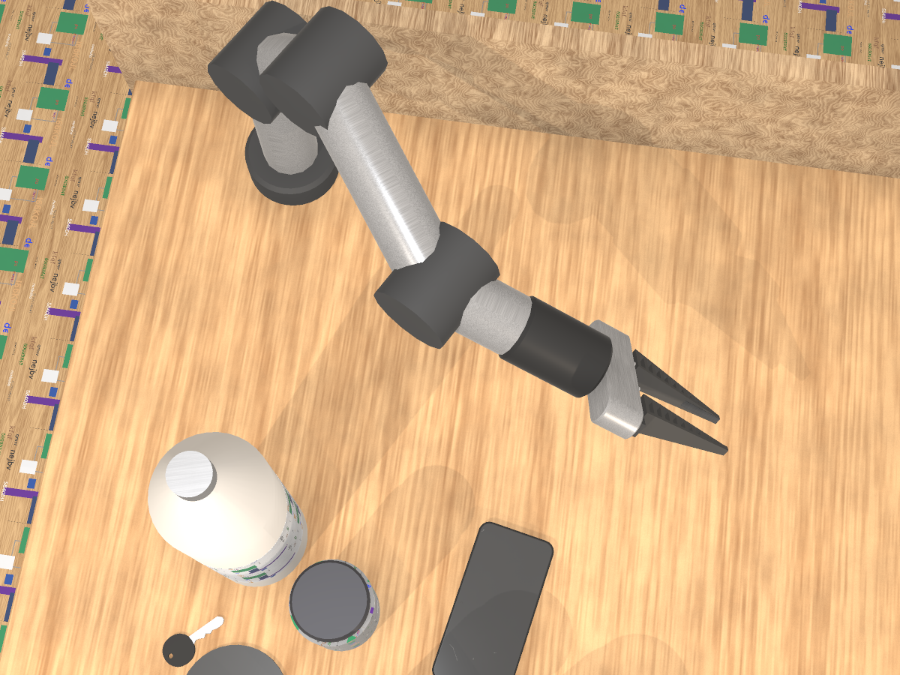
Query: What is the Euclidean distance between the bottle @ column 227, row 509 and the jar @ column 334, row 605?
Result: 16.1 cm
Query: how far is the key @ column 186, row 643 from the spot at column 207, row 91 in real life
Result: 52.9 cm
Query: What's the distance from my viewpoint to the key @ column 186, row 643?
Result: 103.1 cm
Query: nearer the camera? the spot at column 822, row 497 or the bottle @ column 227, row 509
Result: the bottle @ column 227, row 509
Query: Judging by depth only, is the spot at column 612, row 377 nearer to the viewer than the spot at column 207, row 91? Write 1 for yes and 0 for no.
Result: 1
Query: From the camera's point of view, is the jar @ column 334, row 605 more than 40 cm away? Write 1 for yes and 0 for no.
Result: 1
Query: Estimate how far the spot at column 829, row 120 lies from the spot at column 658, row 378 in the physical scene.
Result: 29.7 cm
